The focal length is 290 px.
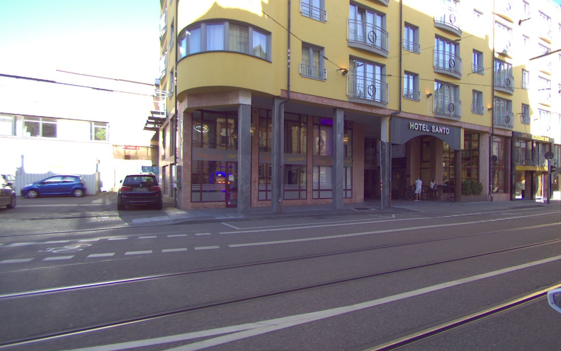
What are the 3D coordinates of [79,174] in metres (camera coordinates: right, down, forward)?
(-14.55, -0.07, 20.98)

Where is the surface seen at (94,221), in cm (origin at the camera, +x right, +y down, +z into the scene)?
(-666, 157, 1037)

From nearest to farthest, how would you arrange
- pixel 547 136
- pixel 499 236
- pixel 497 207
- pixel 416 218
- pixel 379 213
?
1. pixel 499 236
2. pixel 416 218
3. pixel 379 213
4. pixel 497 207
5. pixel 547 136

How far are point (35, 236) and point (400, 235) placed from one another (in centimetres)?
999

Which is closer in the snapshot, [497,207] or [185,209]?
[185,209]

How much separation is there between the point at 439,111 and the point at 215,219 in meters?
15.4

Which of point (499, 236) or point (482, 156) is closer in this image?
point (499, 236)

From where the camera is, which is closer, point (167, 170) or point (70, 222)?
point (70, 222)

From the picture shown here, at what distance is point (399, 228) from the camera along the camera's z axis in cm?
887

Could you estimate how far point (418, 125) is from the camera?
57.3 ft

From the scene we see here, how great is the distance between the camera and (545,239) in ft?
24.0

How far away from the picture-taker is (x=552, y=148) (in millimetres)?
27264

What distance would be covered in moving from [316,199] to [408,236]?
31.9 feet

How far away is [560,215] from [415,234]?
9.38 m

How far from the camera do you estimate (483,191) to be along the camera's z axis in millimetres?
21149

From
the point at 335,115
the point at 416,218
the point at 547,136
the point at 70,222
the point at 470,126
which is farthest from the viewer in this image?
the point at 547,136

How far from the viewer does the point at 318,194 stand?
57.1 ft

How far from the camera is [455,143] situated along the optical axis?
19.4 meters

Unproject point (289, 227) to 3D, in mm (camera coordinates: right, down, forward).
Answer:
(293, 1609, 9373)

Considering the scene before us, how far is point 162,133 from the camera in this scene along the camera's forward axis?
2073 centimetres

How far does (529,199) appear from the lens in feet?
71.3

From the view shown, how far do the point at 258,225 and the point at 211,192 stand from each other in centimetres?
539

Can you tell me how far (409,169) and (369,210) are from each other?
1034 cm
